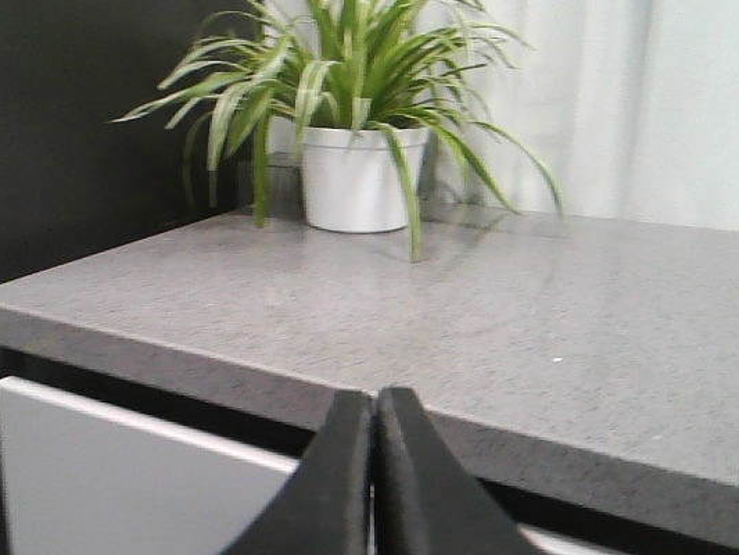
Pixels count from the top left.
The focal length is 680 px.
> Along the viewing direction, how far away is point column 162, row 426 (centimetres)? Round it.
54 cm
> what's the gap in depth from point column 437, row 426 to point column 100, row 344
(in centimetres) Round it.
11 cm
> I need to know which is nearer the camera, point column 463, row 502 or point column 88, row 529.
Point column 463, row 502
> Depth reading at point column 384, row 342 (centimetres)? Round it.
54 cm
